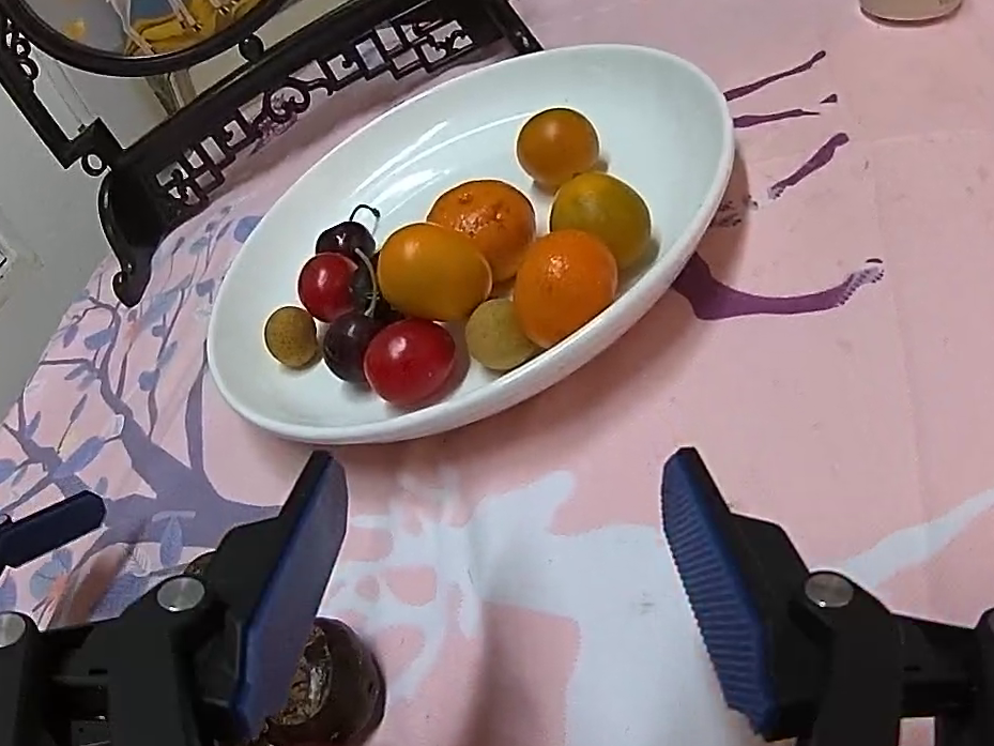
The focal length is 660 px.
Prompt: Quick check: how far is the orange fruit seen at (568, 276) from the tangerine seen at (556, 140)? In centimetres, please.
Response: About 10.4 centimetres.

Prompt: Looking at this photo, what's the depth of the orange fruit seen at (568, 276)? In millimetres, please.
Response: Approximately 198 millimetres.

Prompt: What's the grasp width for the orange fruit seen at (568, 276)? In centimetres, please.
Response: Close to 3.5 centimetres.

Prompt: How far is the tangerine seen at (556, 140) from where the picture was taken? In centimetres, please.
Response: About 28.2 centimetres from the camera.

